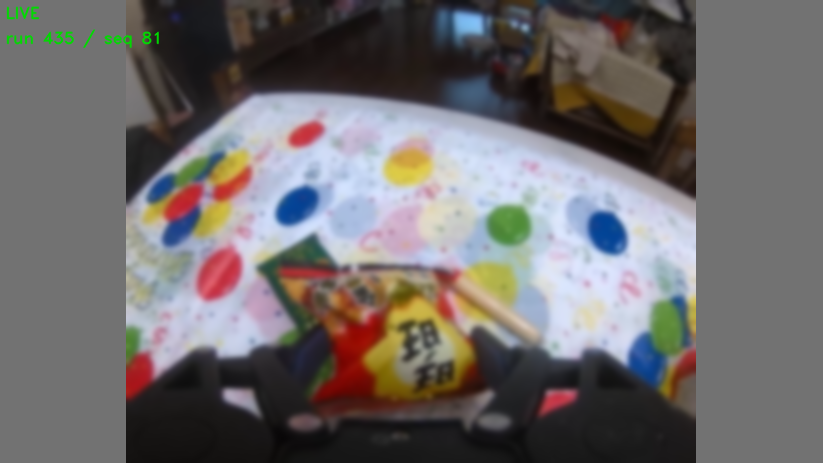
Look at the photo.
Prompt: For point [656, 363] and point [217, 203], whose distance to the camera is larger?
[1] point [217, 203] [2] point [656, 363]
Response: [1] point [217, 203]

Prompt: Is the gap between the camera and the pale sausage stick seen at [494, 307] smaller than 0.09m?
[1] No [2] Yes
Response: [1] No

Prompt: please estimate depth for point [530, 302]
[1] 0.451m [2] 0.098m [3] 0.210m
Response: [3] 0.210m

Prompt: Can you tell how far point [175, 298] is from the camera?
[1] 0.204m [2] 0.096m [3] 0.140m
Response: [1] 0.204m

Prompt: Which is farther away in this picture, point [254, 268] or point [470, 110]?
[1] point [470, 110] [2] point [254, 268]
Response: [1] point [470, 110]

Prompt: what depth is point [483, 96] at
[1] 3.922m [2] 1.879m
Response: [2] 1.879m

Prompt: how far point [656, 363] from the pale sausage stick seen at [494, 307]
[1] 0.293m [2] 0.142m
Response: [2] 0.142m

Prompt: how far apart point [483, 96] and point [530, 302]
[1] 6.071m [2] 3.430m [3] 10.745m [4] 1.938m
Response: [4] 1.938m

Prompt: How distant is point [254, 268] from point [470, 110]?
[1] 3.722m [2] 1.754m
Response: [2] 1.754m

